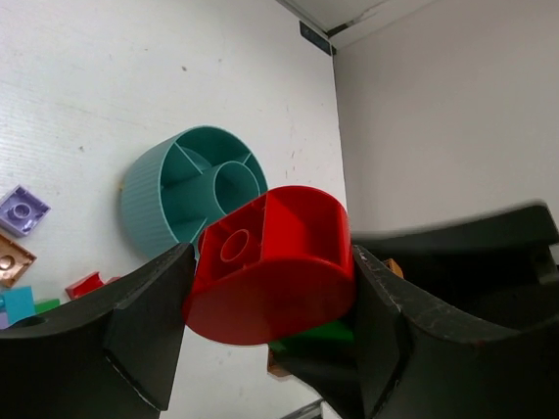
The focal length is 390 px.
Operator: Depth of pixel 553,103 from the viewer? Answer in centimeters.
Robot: 61.9
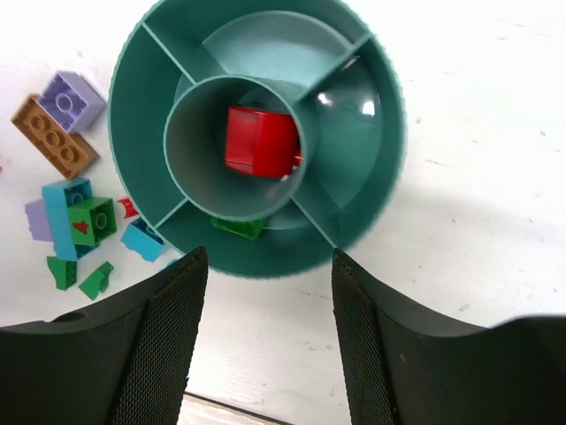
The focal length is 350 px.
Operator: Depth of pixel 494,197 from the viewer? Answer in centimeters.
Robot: 25.1
